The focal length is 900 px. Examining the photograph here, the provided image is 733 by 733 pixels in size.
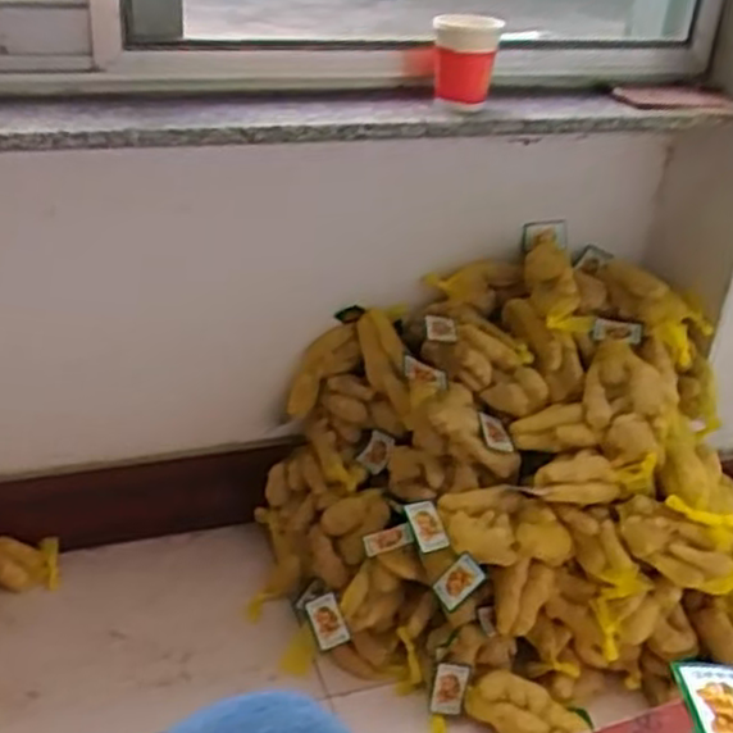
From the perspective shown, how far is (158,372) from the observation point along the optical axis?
1.203 m

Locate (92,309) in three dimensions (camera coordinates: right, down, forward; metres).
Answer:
(-0.332, -0.069, 1.088)

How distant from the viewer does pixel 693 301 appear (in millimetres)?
1259

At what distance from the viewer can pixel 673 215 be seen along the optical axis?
4.216 ft

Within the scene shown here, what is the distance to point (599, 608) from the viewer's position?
1.062m

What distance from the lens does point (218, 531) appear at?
128.8cm

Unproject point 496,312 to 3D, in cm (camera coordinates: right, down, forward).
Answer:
(17.8, -7.5, 124.7)

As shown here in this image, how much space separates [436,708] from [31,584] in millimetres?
527

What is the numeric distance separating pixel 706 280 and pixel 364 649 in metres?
0.677

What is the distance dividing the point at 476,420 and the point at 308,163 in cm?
36.0

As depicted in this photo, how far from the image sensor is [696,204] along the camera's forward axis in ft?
4.127

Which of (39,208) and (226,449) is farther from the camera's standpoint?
(226,449)

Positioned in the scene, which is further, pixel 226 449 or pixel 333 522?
pixel 226 449

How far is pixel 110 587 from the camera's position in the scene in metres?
1.162

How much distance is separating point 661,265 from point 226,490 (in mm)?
692

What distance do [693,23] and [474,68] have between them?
336mm

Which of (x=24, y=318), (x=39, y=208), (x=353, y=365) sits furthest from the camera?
(x=353, y=365)

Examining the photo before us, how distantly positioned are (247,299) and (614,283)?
51.6 cm

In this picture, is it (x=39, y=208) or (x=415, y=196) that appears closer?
(x=39, y=208)

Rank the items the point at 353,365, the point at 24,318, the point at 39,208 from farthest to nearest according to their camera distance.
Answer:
the point at 353,365 → the point at 24,318 → the point at 39,208

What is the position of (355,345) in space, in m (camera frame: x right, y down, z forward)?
(-0.015, -0.028, 1.216)

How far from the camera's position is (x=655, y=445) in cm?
107.8

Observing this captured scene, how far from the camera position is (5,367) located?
1099mm
